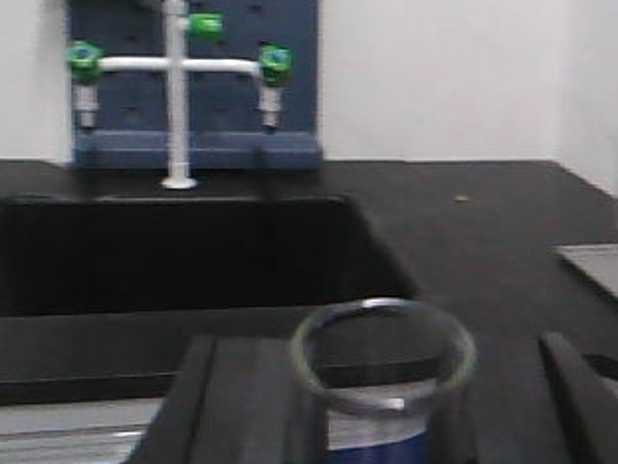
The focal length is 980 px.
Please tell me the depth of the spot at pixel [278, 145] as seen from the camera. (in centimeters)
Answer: Around 158.1 cm.
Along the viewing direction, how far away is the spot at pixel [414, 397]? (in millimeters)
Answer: Around 108 mm.
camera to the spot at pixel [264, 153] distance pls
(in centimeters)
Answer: Around 156.1 cm.
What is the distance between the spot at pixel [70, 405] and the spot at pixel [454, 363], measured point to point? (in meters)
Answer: Around 0.894 m.
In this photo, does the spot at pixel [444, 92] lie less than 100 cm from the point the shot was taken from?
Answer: No.
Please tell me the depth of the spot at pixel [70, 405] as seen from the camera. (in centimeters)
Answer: Around 95.9 cm.
